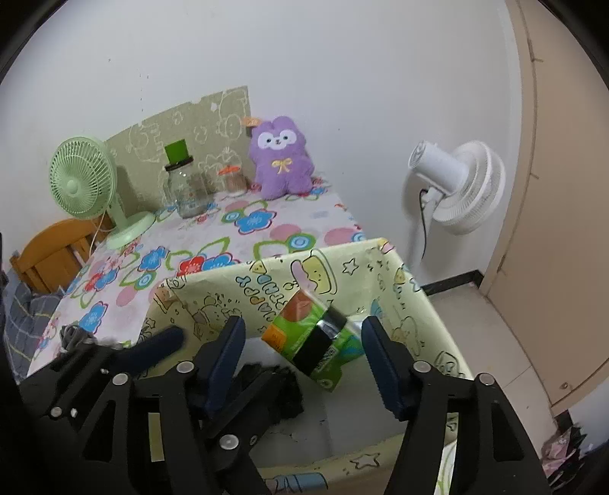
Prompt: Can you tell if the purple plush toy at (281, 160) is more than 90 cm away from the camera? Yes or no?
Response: No.

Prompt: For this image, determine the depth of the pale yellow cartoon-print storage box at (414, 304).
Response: The camera sees the pale yellow cartoon-print storage box at (414, 304) at a depth of 13.6 cm.

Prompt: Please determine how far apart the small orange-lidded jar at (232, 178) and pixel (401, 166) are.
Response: The Euclidean distance from the small orange-lidded jar at (232, 178) to pixel (401, 166) measures 52.3 cm.

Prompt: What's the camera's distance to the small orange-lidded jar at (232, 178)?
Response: The distance between the lens and the small orange-lidded jar at (232, 178) is 54.4 cm.

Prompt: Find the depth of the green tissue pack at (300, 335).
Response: The green tissue pack at (300, 335) lies at roughly 15.7 cm from the camera.

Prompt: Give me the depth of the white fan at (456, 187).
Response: The depth of the white fan at (456, 187) is 51.0 cm.

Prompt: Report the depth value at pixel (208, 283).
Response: From the viewpoint of this photo, pixel (208, 283) is 17.9 cm away.

